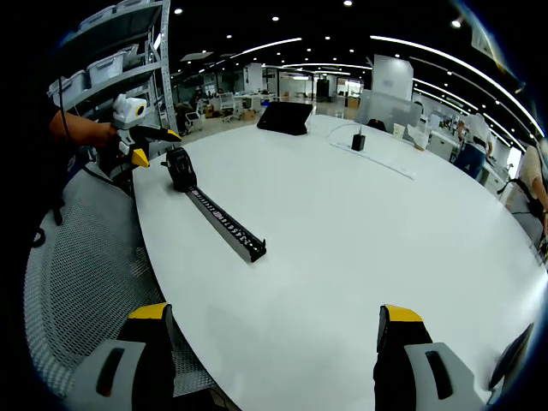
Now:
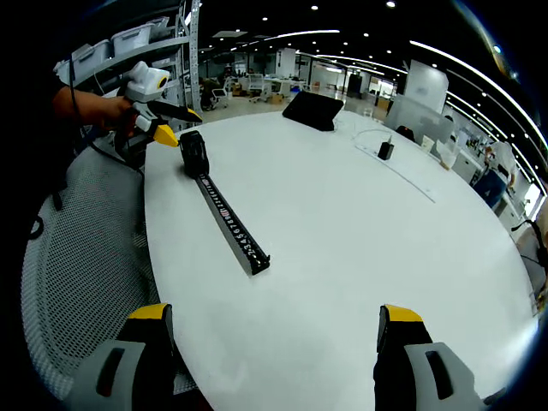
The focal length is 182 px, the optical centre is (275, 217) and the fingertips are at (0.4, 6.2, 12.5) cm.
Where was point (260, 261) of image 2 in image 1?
[257, 248]
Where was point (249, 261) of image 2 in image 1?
[247, 249]
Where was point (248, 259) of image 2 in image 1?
[246, 247]
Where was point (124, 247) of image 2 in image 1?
[124, 257]
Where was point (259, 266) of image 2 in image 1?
[257, 252]
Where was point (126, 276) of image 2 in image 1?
[128, 281]
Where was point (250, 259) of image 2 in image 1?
[248, 248]
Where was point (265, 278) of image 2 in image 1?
[264, 265]
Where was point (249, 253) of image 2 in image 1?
[246, 243]
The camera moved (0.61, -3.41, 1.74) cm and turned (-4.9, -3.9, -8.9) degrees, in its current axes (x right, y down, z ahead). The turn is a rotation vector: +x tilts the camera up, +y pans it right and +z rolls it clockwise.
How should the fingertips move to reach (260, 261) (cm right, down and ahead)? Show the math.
Same point in image 1: (257, 248)
Lens distortion: small
With the camera's turn undone = (257, 248) rotated by (4.9, 3.9, 8.9) degrees = (266, 230)
Parallax in y = 230 - 261 = -31 px
Pixels from centre = 230 - 217 = 13 px
Depth = (focal length · move down - pixels from centre · move ahead) / parallax = (182 · (-3.41) - 13 · 1.74) / (-31) = (-620.62 - 22.62) / (-31) = -643.24 / (-31) = 20.7 cm
Right of the camera ≈ -1.7 cm
Down from the camera ≈ 5.2 cm
From the fingertips = (right, down, depth) - fingertips = (-1.7, 5.2, 20.7) - (0.4, 6.2, 12.5) = (-2.1, -1.0, 8.2) cm
Would the fingertips close on that exact spot? no
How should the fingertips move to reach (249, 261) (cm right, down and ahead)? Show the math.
Same point in image 1: (247, 249)
Lens distortion: small
With the camera's turn undone = (247, 249) rotated by (4.9, 3.9, 8.9) degrees = (256, 229)
Parallax in y = 229 - 261 = -32 px
Pixels from centre = 229 - 217 = 12 px
Depth = (focal length · move down - pixels from centre · move ahead) / parallax = (182 · (-3.41) - 12 · 1.74) / (-32) = (-620.62 - 20.88) / (-32) = -641.5 / (-32) = 20.0 cm
Right of the camera ≈ -3.0 cm
Down from the camera ≈ 5.0 cm
From the fingertips = (right, down, depth) - fingertips = (-3.0, 5.0, 20.0) - (0.4, 6.2, 12.5) = (-3.4, -1.2, 7.5) cm
Would the fingertips close on that exact spot? no
